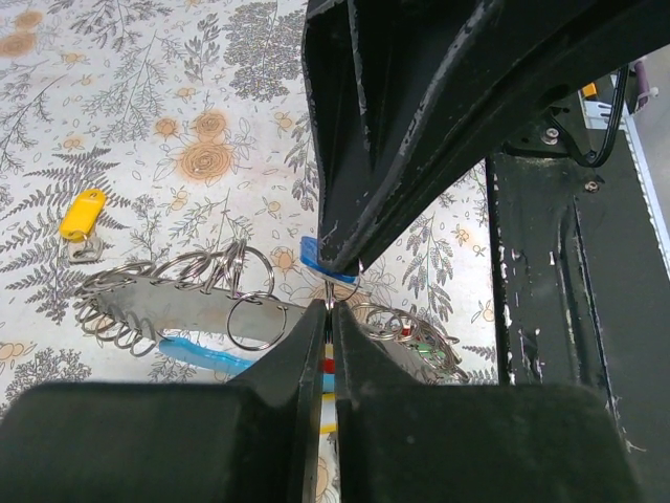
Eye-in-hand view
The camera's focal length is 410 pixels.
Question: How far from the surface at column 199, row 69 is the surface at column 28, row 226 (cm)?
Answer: 20.6

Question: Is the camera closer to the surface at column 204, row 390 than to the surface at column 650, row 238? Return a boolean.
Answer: True

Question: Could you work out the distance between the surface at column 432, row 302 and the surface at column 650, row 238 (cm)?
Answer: 17.5

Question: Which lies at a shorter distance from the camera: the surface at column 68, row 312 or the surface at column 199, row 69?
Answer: surface at column 68, row 312

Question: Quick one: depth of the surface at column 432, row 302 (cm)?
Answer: 28.2

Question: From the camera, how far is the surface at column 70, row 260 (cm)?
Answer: 29.6

